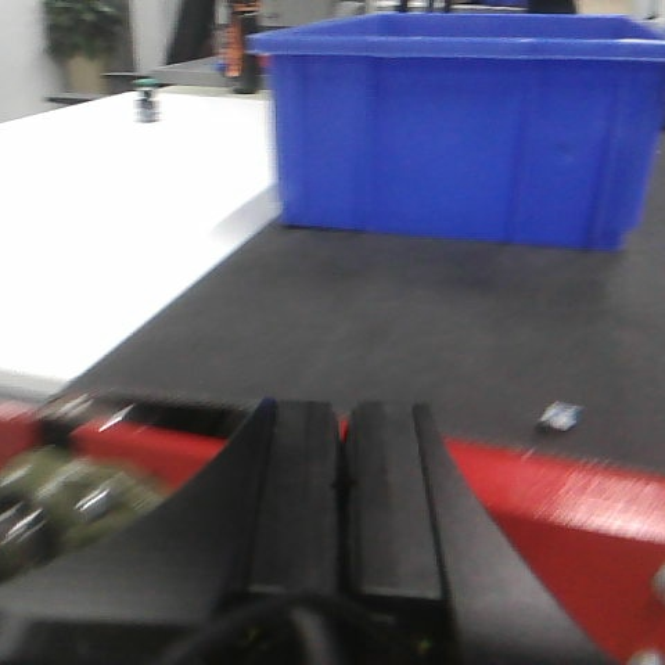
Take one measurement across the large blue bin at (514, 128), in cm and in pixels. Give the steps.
Actual size ≈ 32.0 cm
Opposite edges: (275, 117), (657, 135)
Size in pixels = √((657 - 275)² + (135 - 117)²) = 382 px
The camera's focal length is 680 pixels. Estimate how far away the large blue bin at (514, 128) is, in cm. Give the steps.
Depth = focal length · actual size / size in pixels = 680 · 32.0 / 382 = 57.0 cm
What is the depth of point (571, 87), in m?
0.54
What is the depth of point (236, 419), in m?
0.42
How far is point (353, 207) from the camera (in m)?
0.64
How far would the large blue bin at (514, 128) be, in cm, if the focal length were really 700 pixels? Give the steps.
Depth = focal length · actual size / size in pixels = 700 · 32.0 / 382 = 58.6 cm
